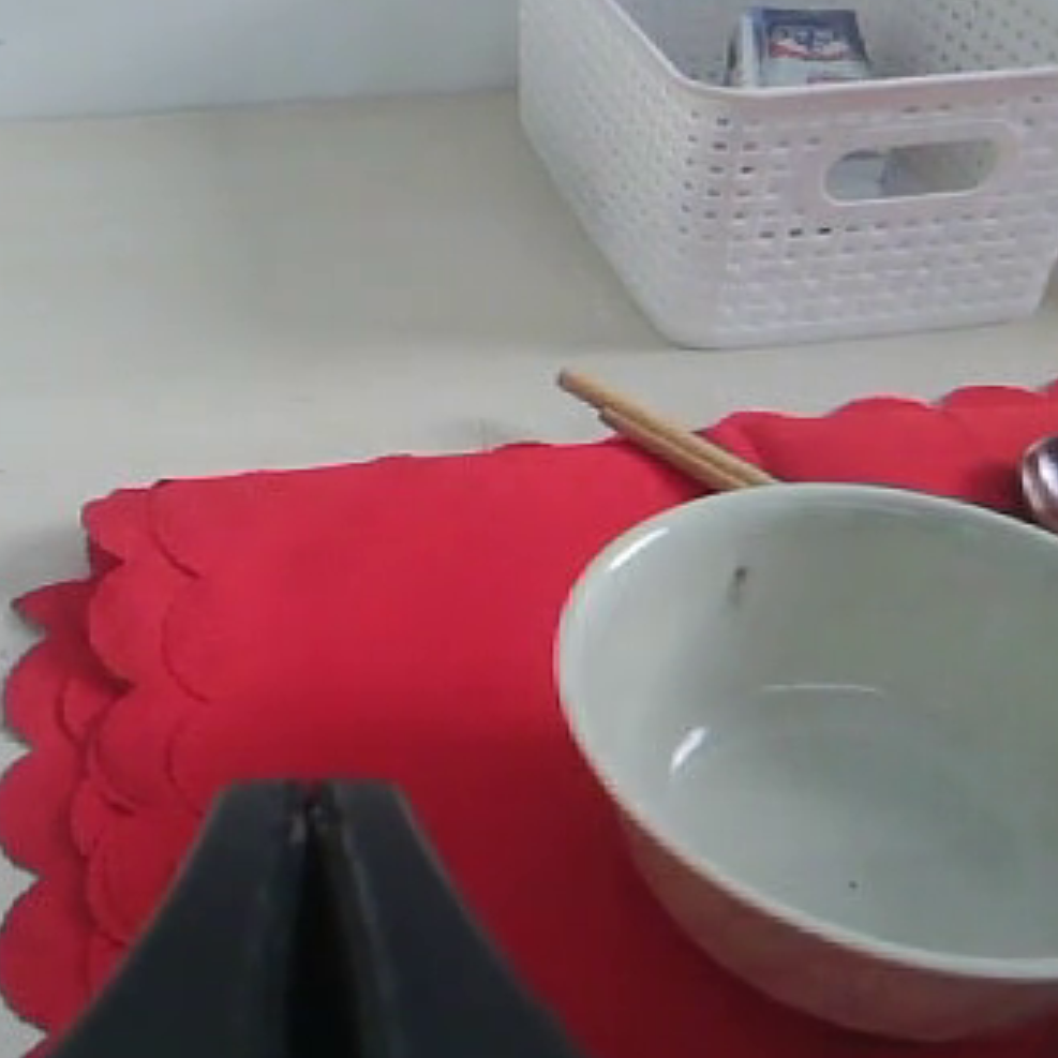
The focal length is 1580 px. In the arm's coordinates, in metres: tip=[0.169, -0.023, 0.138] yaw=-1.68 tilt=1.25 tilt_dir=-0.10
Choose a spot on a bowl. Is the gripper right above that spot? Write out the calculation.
Bowl: pixel (934, 770)
Where the gripper would land: below the picture
Gap right in the picture ≈ 0.133 m
Gap up in the picture ≈ 0.157 m
Picture right, in the arm's axes = (cos(yaw), sin(yaw)) = (cos(-1.68), sin(-1.68)) = (-0.109, -0.994)
Picture up, in the arm's axes = (-sin(yaw), cos(yaw)) = (0.994, -0.109)
Move = gap right × picture right + gap up × picture up = 0.133 × (-0.109, -0.994) + 0.157 × (0.994, -0.109) = (0.142, -0.149) m
Target = tip + move = (0.169, -0.023) + (0.142, -0.149) = (0.311, -0.172) m
Distance to move = √(0.142² + (-0.149)²) = 0.206 m
Lined up (within 0.02 m)? 0.206 ≥ 0.02, so no
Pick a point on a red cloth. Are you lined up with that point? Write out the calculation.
Red cloth: pixel (348, 619)
Where the gripper would land: below the picture
Gap right in the picture ≈ 0.006 m
Gap up in the picture ≈ 0.208 m
Picture right, in the arm's axes = (cos(yaw), sin(yaw)) = (cos(-1.68), sin(-1.68)) = (-0.109, -0.994)
Picture up, in the arm's axes = (-sin(yaw), cos(yaw)) = (0.994, -0.109)
Move = gap right × picture right + gap up × picture up = 0.006 × (-0.109, -0.994) + 0.208 × (0.994, -0.109) = (0.206, -0.029) m
Target = tip + move = (0.169, -0.023) + (0.206, -0.029) = (0.375, -0.052) m
Distance to move = √(0.206² + (-0.029)²) = 0.208 m
Lined up (within 0.02 m)? 0.208 ≥ 0.02, so no
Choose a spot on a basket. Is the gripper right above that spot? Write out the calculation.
Basket: pixel (705, 191)
Where the gripper would land: below the picture
Gap right in the picture ≈ 0.113 m
Gap up in the picture ≈ 0.343 m
Picture right, in the arm's axes = (cos(yaw), sin(yaw)) = (cos(-1.68), sin(-1.68)) = (-0.109, -0.994)
Picture up, in the arm's axes = (-sin(yaw), cos(yaw)) = (0.994, -0.109)
Move = gap right × picture right + gap up × picture up = 0.113 × (-0.109, -0.994) + 0.343 × (0.994, -0.109) = (0.329, -0.150) m
Target = tip + move = (0.169, -0.023) + (0.329, -0.150) = (0.498, -0.173) m
Distance to move = √(0.329² + (-0.150)²) = 0.362 m
Lined up (within 0.02 m)? 0.362 ≥ 0.02, so no
